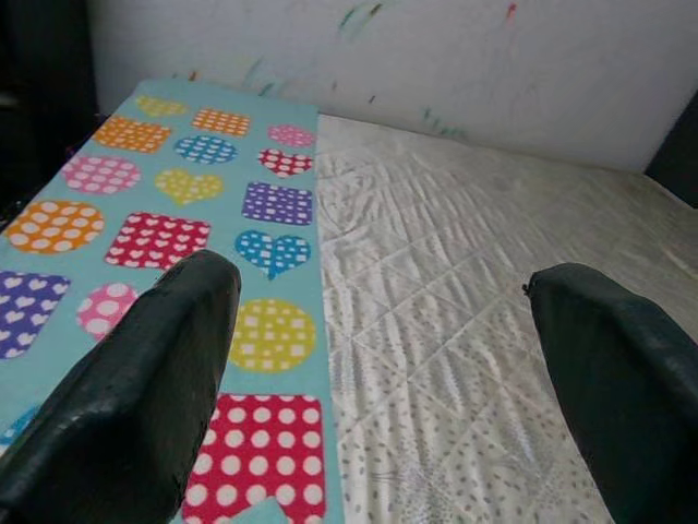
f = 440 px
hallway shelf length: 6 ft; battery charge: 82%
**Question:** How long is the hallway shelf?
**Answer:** The hallway shelf is 6 ft long.

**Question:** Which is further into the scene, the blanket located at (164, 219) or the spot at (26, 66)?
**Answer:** The spot at (26, 66).

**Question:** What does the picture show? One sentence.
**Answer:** Two dark gripper fingers reach over a flat surface covered by a colorful patterned cloth and a pale quilted cloth, with a marked white wall behind.

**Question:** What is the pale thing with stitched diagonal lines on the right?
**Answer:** It is a quilted cloth, like a bedspread or mattress cover.

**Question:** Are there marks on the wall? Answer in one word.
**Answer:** Yes

